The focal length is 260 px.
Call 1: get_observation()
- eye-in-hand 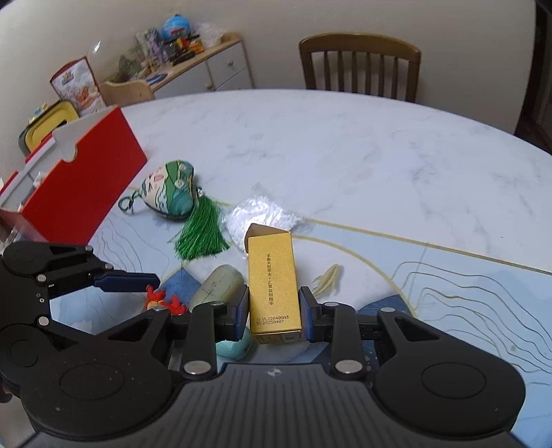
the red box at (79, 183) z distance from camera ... 10.1 inches
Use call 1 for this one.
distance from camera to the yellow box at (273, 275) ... 5.5 inches
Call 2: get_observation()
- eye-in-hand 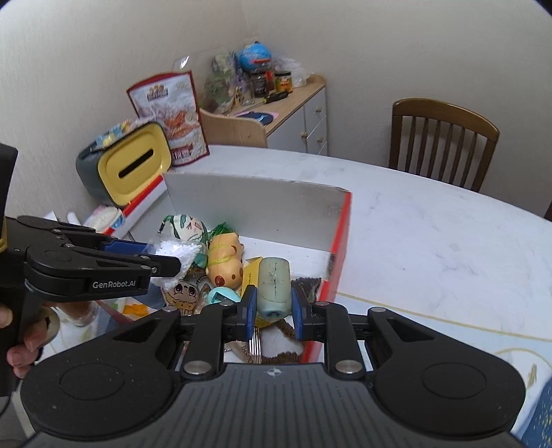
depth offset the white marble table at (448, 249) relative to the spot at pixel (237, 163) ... -9.5 inches
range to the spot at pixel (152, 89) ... 18.3 inches
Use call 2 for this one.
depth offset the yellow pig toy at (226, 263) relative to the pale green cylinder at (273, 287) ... 6.5 inches
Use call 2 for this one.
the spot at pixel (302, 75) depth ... 35.0 inches
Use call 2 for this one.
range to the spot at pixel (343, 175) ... 18.9 inches
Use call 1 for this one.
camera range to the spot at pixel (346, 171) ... 10.8 inches
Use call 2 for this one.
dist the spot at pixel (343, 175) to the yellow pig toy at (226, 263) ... 11.7 inches
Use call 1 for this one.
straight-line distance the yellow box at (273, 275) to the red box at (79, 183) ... 11.2 inches
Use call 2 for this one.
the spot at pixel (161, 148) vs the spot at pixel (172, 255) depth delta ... 11.6 inches
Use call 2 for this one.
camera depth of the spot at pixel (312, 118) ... 35.2 inches
